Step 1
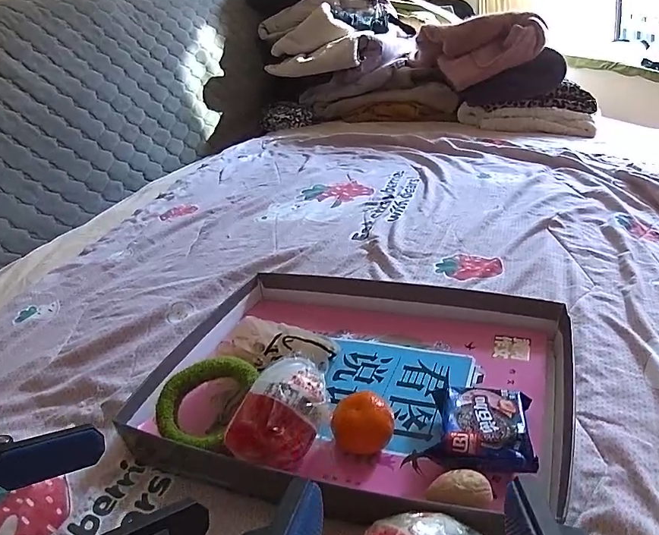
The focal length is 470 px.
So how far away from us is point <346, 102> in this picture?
roughly 1360 mm

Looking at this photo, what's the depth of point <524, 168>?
roughly 767 mm

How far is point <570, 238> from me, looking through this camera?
roughly 526 mm

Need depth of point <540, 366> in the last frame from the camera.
roughly 328 mm

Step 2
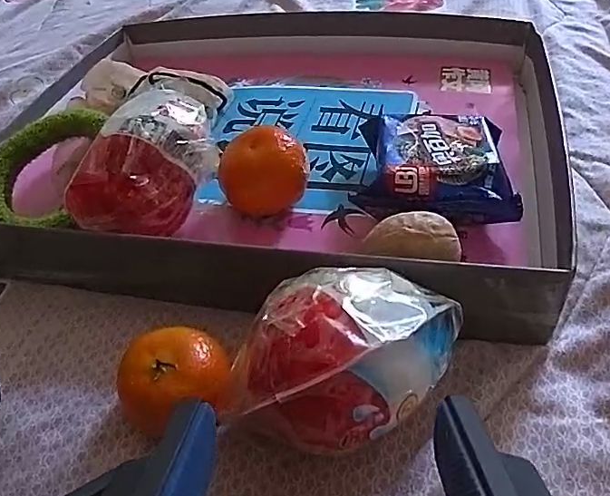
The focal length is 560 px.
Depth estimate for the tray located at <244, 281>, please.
roughly 203 mm

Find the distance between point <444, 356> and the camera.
roughly 156 mm

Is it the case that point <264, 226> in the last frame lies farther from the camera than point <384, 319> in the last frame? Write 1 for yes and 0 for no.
1

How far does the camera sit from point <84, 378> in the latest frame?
roughly 196 mm

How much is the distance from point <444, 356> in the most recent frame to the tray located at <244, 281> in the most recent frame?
roughly 81 mm

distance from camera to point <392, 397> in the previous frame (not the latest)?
roughly 323 mm

